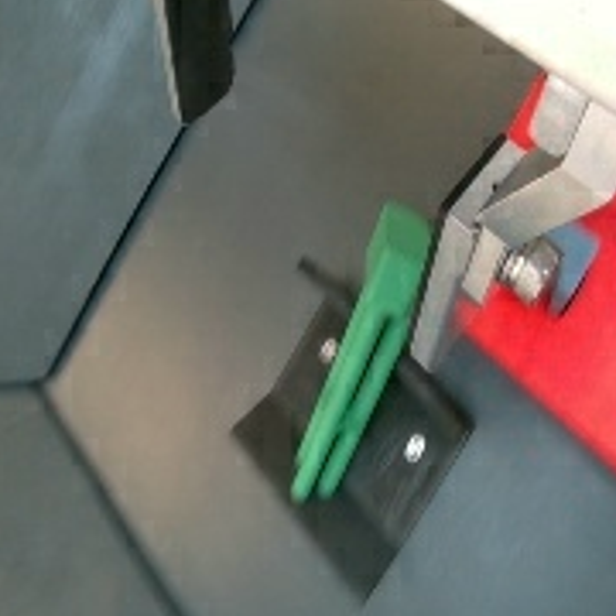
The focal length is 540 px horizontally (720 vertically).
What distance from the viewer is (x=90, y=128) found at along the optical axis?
0.42 meters

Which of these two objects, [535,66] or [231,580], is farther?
[231,580]

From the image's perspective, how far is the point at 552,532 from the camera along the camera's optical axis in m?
0.33

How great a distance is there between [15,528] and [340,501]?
0.26 m

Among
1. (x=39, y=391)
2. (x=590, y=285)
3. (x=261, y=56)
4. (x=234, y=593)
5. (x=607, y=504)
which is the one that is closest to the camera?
(x=590, y=285)

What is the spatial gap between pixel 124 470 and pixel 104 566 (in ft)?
0.19

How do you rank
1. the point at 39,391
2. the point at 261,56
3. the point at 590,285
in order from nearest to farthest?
the point at 590,285 → the point at 261,56 → the point at 39,391

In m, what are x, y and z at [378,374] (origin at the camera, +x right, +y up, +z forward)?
(0.040, -0.028, 0.307)

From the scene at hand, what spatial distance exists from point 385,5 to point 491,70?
87 millimetres

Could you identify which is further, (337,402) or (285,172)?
(285,172)

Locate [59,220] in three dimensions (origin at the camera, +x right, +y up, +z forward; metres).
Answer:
(-0.206, 0.054, 0.432)

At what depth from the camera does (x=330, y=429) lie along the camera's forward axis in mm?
315

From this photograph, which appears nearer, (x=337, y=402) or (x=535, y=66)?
(x=337, y=402)

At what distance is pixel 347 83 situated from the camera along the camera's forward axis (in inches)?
15.74

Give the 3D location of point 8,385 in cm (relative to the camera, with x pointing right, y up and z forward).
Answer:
(-26.8, -5.2, 46.3)

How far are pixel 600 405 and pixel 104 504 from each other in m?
0.36

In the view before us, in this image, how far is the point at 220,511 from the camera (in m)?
0.40

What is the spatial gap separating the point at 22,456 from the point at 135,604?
0.450 ft

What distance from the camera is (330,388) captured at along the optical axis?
0.32 meters

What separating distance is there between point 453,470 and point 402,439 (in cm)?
3.5

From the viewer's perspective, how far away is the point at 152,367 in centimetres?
43.3

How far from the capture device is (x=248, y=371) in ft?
1.33

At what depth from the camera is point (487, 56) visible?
0.37m
